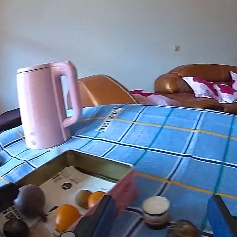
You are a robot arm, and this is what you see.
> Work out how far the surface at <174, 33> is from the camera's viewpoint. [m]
2.628 m
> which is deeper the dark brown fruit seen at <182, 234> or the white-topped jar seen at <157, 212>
The white-topped jar
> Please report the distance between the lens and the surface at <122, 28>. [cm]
238.9 cm
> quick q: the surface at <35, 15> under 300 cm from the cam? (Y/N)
Y
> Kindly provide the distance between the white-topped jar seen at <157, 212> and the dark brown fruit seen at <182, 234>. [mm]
41 mm
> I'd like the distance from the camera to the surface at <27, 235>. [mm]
204 mm
